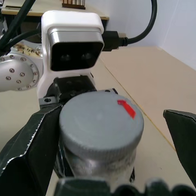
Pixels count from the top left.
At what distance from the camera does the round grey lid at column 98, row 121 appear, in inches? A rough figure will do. 3 in
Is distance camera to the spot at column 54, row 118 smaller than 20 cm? yes
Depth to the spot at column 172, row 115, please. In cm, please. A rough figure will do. 9 cm
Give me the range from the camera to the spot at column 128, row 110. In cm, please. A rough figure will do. 9 cm
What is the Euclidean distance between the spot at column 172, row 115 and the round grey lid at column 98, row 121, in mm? 42 mm
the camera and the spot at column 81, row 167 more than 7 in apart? no
